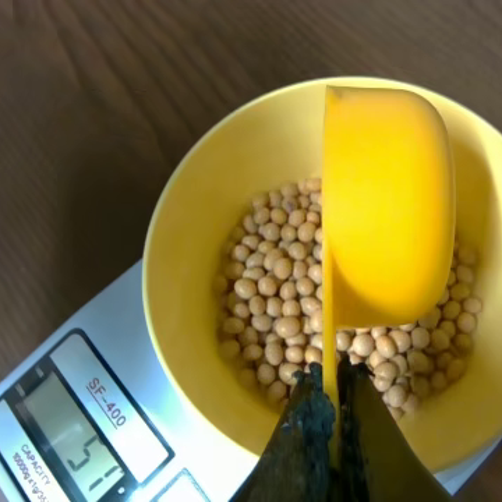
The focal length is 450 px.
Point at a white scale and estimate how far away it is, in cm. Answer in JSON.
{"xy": [91, 434], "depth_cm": 17.6}
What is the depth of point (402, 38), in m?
0.26
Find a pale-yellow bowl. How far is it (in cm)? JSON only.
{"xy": [258, 152], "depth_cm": 15.8}
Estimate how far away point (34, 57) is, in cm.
26.3
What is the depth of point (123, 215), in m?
0.23
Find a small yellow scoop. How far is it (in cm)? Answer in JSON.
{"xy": [388, 173], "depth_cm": 9.3}
